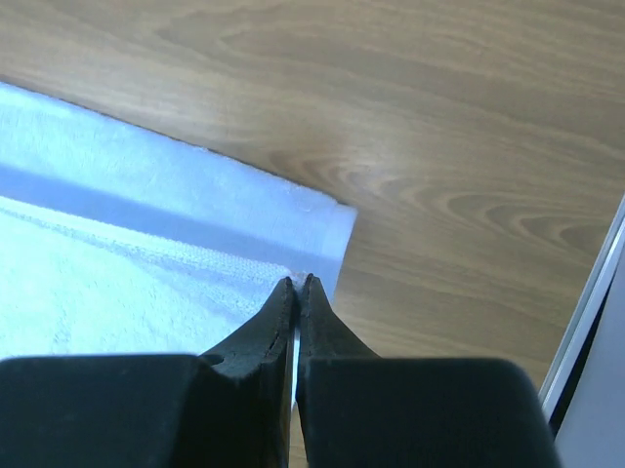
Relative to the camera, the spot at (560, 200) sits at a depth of 10 inches.
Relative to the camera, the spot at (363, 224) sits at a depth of 10 inches.
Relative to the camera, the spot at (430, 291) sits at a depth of 10 inches.
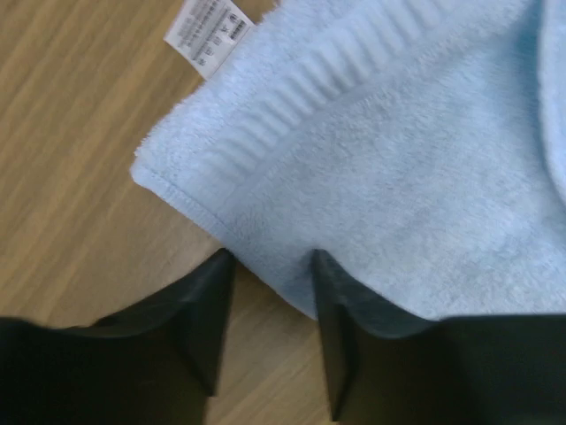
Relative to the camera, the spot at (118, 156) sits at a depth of 6 inches.
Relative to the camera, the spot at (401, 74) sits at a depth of 5 inches.
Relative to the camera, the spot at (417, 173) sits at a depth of 5 inches.
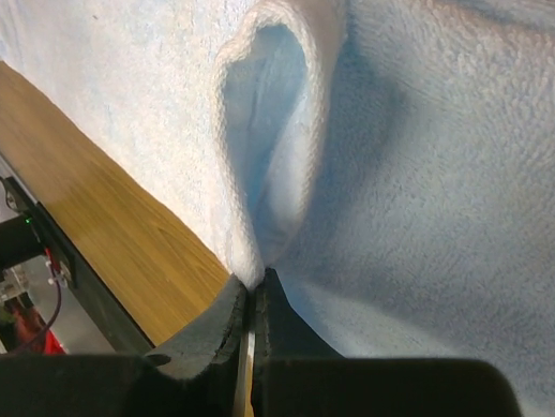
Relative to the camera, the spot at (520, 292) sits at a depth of 5 inches.
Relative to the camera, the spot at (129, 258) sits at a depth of 15 inches.
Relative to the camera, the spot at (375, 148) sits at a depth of 5 inches.
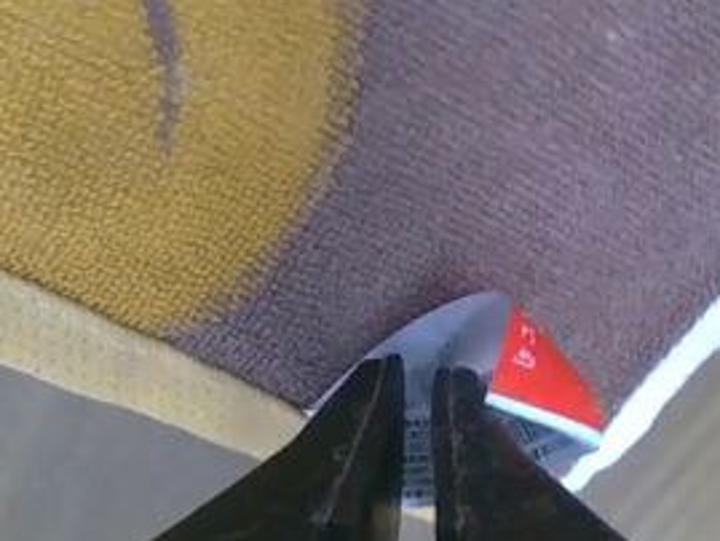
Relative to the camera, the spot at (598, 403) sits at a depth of 6 inches.
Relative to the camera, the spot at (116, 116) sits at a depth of 5 inches.
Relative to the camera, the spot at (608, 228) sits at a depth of 6 inches.
